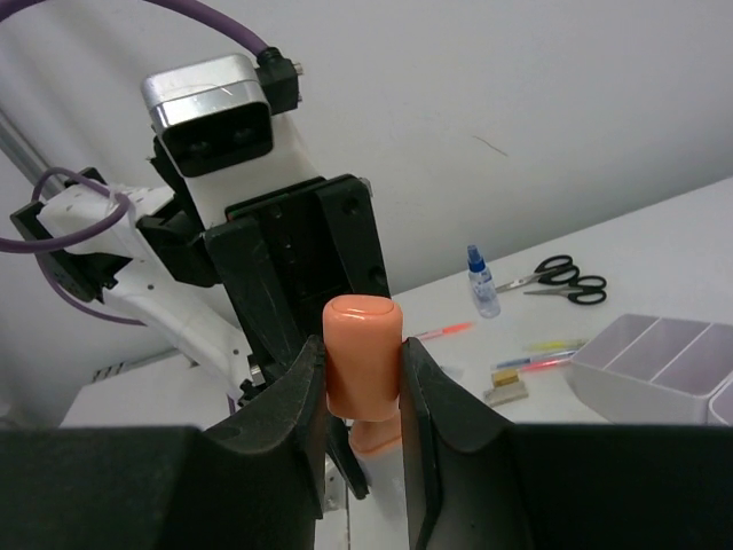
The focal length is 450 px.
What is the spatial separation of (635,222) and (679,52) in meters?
0.268

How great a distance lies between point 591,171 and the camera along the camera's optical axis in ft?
2.612

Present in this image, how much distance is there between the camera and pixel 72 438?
34mm

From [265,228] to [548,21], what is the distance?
65.7cm

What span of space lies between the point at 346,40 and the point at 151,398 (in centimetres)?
71.1

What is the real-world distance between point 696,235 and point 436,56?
46.8cm

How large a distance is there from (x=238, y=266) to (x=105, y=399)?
894 mm

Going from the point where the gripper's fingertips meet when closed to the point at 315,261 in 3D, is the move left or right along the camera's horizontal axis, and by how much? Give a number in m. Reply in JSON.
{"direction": "left", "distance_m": 0.025}

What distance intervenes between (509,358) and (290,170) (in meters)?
0.493

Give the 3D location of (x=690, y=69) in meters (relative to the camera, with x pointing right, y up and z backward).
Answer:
(0.503, 0.331, -0.706)

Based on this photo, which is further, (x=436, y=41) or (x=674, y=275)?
(x=436, y=41)

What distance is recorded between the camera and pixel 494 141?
757 mm

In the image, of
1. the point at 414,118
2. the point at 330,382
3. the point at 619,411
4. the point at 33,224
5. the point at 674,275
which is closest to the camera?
the point at 330,382

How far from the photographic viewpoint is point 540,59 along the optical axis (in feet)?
2.253

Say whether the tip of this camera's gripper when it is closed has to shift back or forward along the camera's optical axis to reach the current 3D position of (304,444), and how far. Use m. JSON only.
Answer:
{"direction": "back", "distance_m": 0.070}

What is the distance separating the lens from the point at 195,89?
0.159m

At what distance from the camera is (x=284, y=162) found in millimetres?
203

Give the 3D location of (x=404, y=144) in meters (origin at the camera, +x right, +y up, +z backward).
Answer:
(0.054, 0.223, -0.753)

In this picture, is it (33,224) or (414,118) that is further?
(414,118)

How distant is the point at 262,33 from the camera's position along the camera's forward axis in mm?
650

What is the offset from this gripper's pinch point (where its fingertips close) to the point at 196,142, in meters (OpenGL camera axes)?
(-0.065, 0.075, -0.023)

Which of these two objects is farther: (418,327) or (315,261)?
(418,327)

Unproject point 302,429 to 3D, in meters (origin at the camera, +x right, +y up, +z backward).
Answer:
(-0.012, -0.026, -0.079)

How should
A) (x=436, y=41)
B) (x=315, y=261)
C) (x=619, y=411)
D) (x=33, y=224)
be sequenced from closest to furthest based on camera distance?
(x=315, y=261) → (x=33, y=224) → (x=619, y=411) → (x=436, y=41)

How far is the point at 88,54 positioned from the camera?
0.645 meters

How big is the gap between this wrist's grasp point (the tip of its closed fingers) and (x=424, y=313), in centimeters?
60.9

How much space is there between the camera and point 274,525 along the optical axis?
0.061 metres
